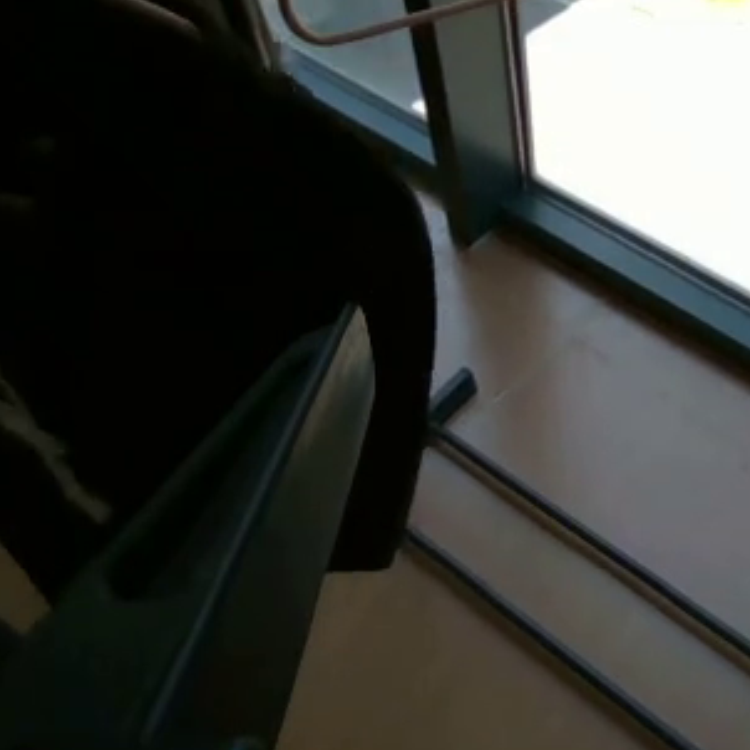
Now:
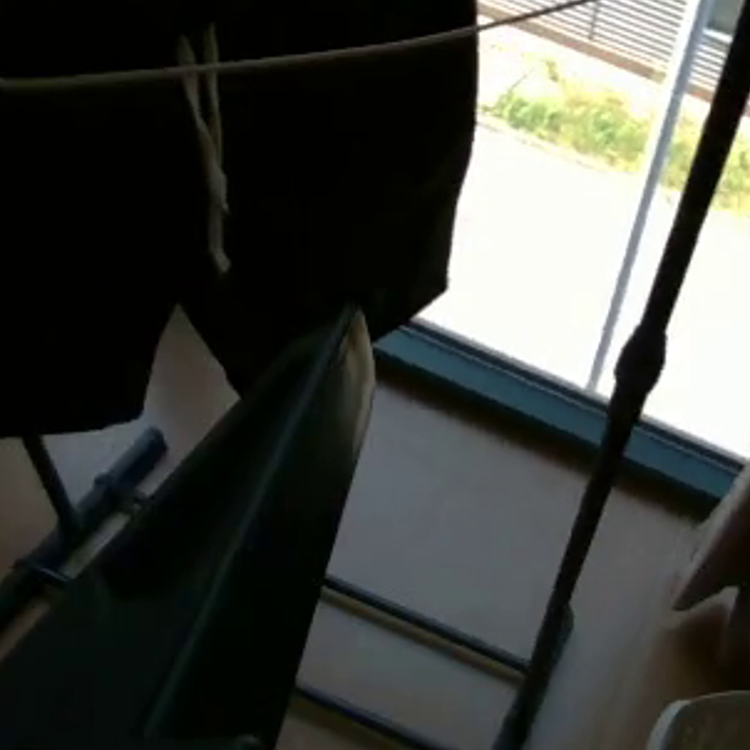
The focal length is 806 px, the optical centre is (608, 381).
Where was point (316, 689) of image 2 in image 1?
[589, 664]
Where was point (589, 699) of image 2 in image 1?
out of view
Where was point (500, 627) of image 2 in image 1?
out of view
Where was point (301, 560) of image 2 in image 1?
on the gripper
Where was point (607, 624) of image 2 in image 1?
out of view
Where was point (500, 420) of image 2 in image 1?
out of view
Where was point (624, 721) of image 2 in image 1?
out of view
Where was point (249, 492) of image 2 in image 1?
on the gripper
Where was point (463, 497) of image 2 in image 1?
out of view
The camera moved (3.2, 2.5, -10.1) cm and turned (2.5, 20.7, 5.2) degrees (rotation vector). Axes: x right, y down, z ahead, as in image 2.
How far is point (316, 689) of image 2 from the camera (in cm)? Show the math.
Same point in image 1: (589, 664)
Lens distortion: small
Without the rotation = (589, 664) rotated by (-2.5, -20.7, -5.2) degrees = (310, 741)
Parallax in y = 741 - 689 = 52 px
Pixels from centre = 741 - 381 = 360 px
Depth = (focal length × move down - pixels from centre × move ahead) / parallax = (806 × 2.5 - 360 × (-10.1)) / 52 = (2015 - (-3636)) / 52 = 5651 / 52 = 108.7 cm
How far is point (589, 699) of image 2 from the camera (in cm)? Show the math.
Same point in image 1: out of view, so can't triangulate
Estimated depth ≈ 112.9 cm
